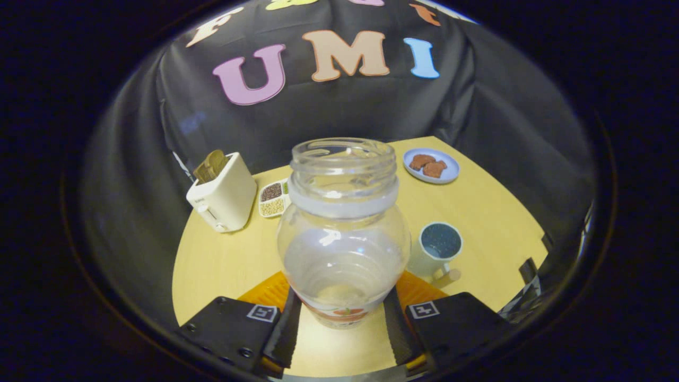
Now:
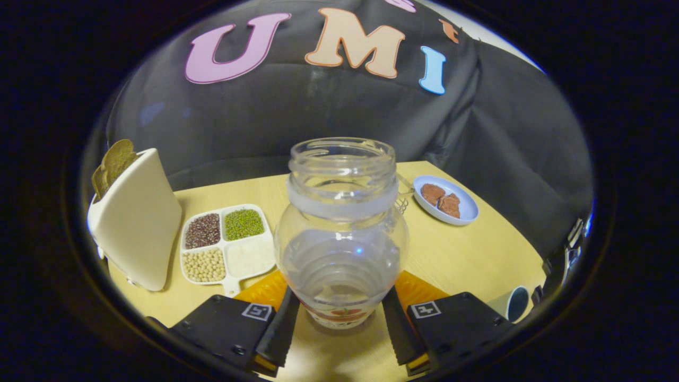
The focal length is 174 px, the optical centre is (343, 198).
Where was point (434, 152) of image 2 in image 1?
[443, 127]
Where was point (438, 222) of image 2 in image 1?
[419, 181]
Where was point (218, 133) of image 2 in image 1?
[269, 136]
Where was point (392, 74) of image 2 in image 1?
[385, 71]
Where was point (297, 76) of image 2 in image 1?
[312, 90]
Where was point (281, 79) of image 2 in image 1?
[302, 95]
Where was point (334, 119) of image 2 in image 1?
[348, 115]
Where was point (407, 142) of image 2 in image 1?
[413, 124]
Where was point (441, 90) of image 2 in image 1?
[435, 74]
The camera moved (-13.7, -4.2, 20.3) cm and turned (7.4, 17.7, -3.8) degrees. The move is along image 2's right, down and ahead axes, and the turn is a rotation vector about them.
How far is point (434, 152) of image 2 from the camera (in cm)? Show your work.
In image 1: (443, 127)
Lens distortion: too large to triangulate
Depth by eye ≈ 74.9 cm
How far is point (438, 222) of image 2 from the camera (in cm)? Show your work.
In image 1: (419, 181)
Lens distortion: too large to triangulate
Depth by eye ≈ 33.9 cm
